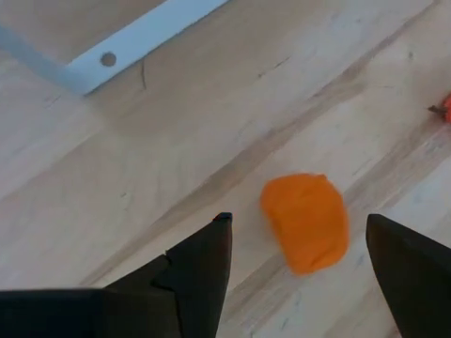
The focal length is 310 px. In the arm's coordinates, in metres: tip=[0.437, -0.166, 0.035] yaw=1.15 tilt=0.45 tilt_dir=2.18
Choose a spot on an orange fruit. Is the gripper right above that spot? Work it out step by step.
Orange fruit: at (305, 222)
Where the gripper would land: (291, 222)
Error right in the image ≈ 0.006 m
Error up in the image ≈ 0.001 m
Image right, in the arm's axes = (cos(yaw), sin(yaw)) = (cos(1.15), sin(1.15)) = (0.408, 0.913)
Image up, in the arm's axes = (-sin(yaw), cos(yaw)) = (-0.913, 0.408)
Move = error right · image right + error up · image up = 0.006 · (0.408, 0.913) + 0.001 · (-0.913, 0.408) = (0.002, 0.006) m
Target = tip + move = (0.437, -0.166) + (0.002, 0.006) = (0.439, -0.160) m
Length of the move = √(0.002² + 0.006²) = 0.006 m
Lined up (within 0.02 m)? 0.006 < 0.02, so yes
